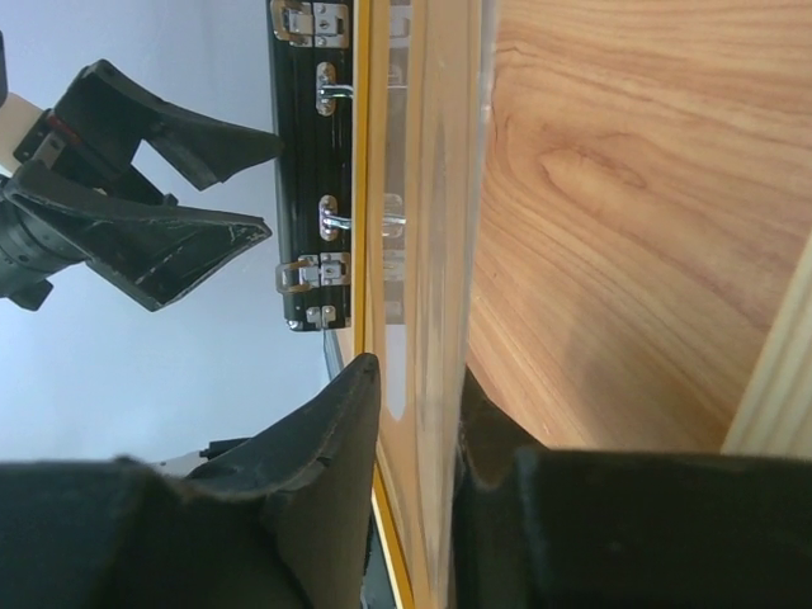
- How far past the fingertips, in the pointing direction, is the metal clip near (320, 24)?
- 306 mm in the pointing direction.
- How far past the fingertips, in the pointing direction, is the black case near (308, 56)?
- 298 mm in the pointing direction.
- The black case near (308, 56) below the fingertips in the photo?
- No.
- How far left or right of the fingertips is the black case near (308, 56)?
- 77 mm left, roughly.
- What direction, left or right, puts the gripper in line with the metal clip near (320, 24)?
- Left, that's it.
